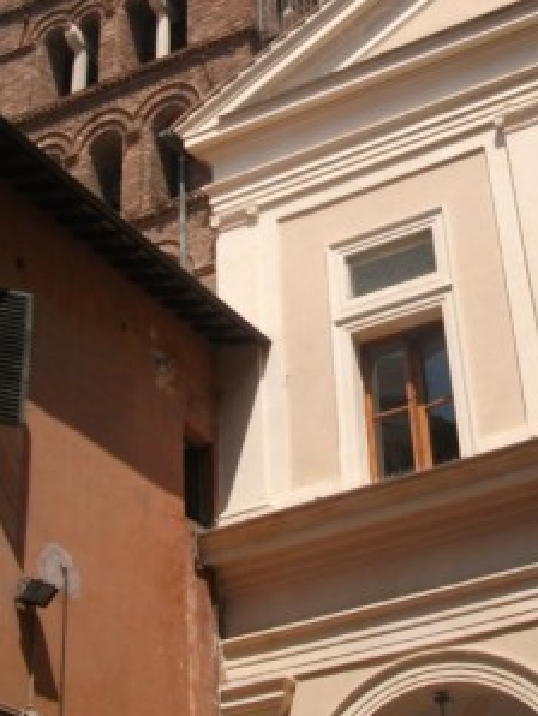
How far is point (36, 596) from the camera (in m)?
11.85
